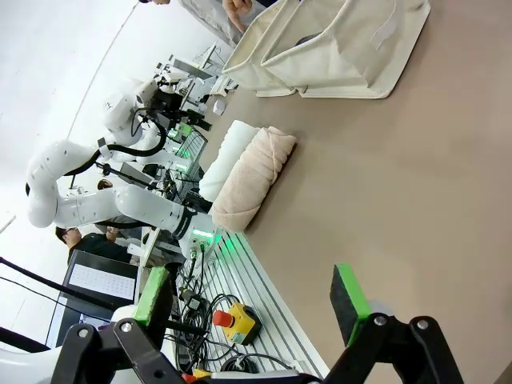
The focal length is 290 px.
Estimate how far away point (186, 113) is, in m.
0.76
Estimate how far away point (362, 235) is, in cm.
32.8
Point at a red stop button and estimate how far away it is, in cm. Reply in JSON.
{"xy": [227, 320], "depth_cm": 63.1}
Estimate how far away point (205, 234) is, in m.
1.03
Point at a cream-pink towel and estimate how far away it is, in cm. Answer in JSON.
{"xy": [259, 175], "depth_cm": 53.6}
